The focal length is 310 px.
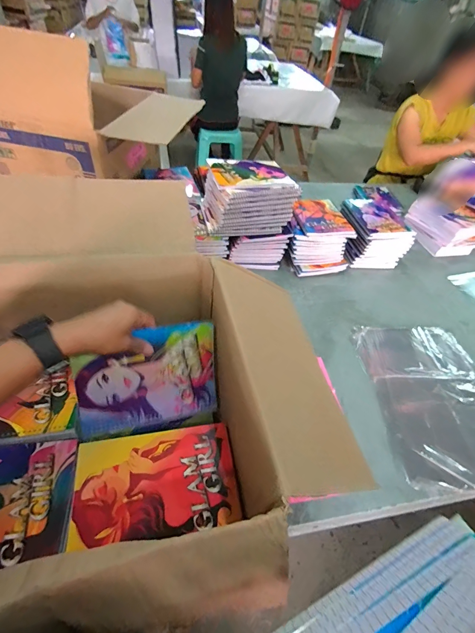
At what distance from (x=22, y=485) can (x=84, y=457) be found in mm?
71

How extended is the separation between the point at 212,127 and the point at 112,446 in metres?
2.728

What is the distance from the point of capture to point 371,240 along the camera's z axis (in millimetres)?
903

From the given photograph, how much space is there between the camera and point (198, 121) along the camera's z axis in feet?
8.187

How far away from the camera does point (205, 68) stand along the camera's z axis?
216.6 cm

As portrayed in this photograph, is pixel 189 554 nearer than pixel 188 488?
Yes

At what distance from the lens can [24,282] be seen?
424 millimetres

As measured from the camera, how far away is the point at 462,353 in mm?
762

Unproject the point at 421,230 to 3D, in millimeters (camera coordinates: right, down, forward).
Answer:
(649, -305, 1098)

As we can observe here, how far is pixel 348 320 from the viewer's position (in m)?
0.809

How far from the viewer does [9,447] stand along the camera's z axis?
0.410 meters

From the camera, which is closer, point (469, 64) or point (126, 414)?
point (126, 414)

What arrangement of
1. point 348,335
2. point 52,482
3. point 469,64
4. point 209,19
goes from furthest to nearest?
1. point 209,19
2. point 469,64
3. point 348,335
4. point 52,482

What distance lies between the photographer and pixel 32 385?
47.0 cm

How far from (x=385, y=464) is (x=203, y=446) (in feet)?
1.138

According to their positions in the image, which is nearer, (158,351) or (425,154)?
(158,351)

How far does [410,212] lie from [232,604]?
1.239m

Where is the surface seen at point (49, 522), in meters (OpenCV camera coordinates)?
(-0.219, 0.239, 0.362)

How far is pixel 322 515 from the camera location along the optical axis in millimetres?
503

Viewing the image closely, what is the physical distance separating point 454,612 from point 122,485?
347 millimetres

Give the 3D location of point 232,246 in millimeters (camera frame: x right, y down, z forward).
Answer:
(-13, -192, 853)

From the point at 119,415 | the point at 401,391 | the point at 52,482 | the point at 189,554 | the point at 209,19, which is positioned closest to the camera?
the point at 189,554

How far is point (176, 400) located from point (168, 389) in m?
0.022
